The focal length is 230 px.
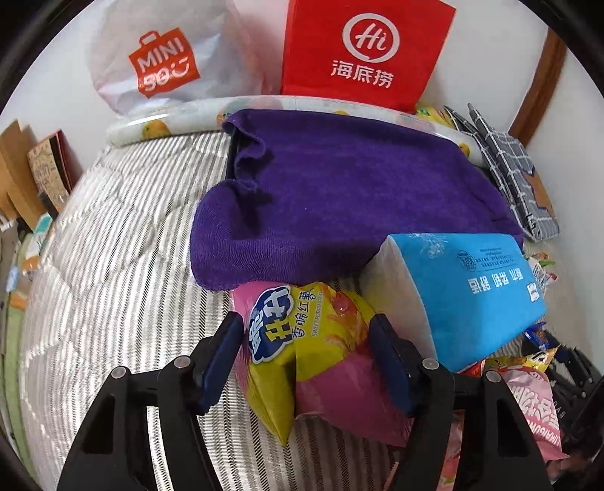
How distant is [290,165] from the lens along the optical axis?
0.229 metres

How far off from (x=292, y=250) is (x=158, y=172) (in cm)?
19.8

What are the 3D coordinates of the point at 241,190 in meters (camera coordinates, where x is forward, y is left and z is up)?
(0.159, 0.048, 0.048)

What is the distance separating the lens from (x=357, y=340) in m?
0.096

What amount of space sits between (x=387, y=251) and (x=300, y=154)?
0.167 m

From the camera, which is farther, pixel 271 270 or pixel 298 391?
pixel 271 270

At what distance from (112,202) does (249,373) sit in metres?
0.232

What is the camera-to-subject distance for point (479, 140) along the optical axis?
12.76 inches

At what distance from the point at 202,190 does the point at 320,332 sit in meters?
0.181

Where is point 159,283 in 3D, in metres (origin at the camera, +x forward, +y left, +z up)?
(0.146, 0.109, -0.019)

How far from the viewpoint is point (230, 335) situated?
0.092 metres

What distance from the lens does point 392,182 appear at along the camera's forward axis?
0.243 m

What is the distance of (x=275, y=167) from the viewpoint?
225 mm

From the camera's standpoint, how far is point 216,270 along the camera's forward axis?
0.138 m

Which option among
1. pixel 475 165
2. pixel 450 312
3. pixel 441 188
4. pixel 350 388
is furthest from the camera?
pixel 475 165

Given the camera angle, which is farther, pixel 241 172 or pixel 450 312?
pixel 241 172

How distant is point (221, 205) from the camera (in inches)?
5.48

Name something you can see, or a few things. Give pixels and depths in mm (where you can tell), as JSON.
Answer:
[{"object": "puffed pink-and-yellow foil bag", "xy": [309, 355], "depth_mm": 84}, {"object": "red paper bag", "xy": [362, 48]}, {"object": "purple terry towel", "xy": [358, 189], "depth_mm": 226}]
